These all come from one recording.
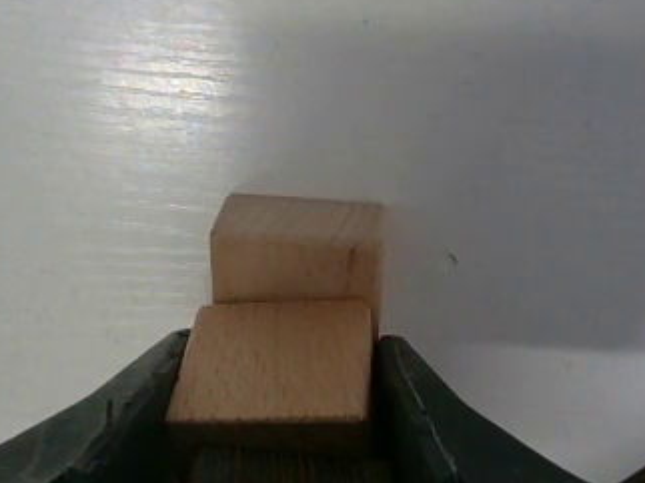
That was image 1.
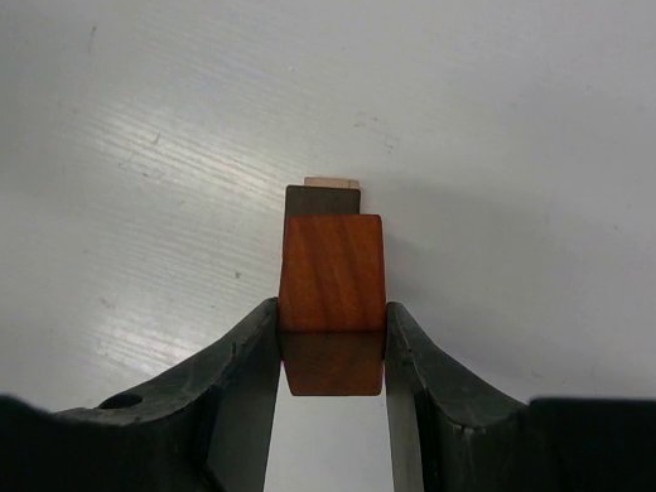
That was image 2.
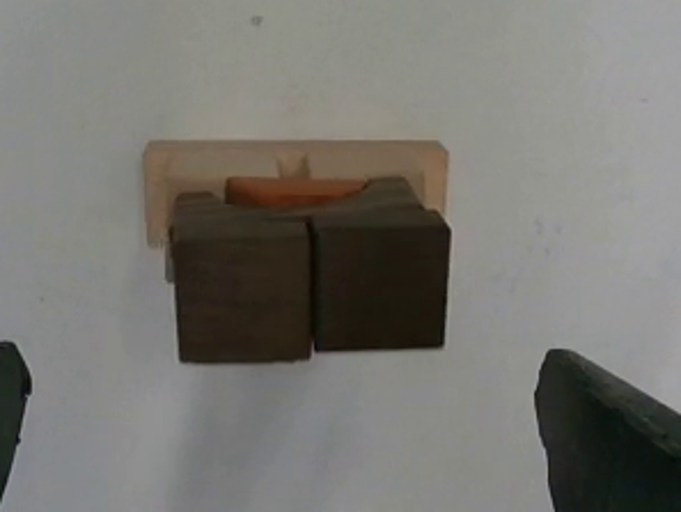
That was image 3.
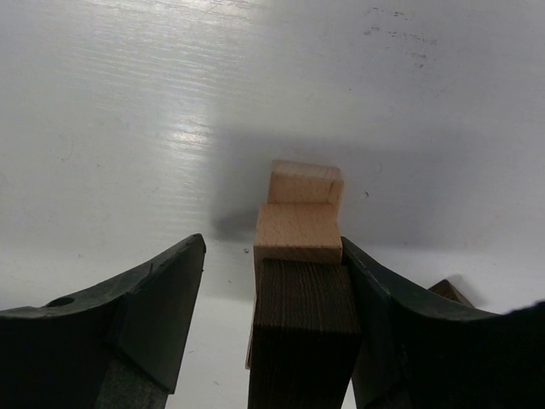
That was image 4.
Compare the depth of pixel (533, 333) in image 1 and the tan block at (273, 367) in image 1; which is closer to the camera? The tan block at (273, 367) in image 1
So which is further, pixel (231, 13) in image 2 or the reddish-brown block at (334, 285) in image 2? Pixel (231, 13) in image 2
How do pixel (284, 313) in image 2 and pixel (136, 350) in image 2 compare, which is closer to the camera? Pixel (284, 313) in image 2
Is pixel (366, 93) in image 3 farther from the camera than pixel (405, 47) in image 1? Yes
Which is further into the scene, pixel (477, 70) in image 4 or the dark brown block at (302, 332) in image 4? Pixel (477, 70) in image 4
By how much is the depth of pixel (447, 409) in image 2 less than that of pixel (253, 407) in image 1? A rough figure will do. 5 centimetres
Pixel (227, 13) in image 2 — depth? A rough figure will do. ~29 centimetres
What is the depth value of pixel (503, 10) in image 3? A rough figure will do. ~27 centimetres
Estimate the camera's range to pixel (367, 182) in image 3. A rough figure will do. ~23 centimetres
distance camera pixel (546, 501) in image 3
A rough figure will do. ~33 centimetres
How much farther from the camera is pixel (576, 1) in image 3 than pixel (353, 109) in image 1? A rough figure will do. 14 centimetres
